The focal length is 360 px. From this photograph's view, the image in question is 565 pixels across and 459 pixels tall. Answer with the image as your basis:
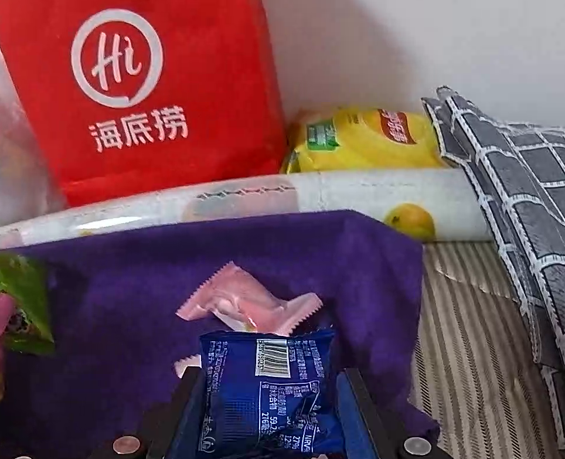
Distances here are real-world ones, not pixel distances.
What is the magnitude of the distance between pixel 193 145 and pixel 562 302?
0.897 ft

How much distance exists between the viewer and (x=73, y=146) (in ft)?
0.944

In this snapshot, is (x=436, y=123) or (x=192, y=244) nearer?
(x=192, y=244)

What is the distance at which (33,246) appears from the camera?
259 millimetres

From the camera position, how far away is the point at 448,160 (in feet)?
0.939

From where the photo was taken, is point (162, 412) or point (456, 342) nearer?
point (162, 412)

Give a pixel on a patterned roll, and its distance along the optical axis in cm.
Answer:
(265, 203), 24.7 cm

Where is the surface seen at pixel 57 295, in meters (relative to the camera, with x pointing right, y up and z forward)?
(-0.180, -0.046, 0.245)

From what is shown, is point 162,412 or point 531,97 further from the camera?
point 531,97

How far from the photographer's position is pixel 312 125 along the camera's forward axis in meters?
0.323

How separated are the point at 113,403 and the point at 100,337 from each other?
5.4 centimetres

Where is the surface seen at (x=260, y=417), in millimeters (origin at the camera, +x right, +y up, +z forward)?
(-7, -57, 99)

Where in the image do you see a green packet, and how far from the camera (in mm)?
(22,300), 202 mm

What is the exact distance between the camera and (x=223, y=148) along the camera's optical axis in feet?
0.917

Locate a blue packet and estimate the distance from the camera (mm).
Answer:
(268, 403), 102 mm

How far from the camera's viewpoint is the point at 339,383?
108mm

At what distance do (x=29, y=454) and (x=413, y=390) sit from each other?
0.227 meters

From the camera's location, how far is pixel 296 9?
30.4 centimetres

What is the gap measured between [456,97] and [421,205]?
94mm

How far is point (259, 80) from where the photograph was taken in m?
0.245

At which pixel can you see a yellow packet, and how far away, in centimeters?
(365, 139), 30.3 centimeters
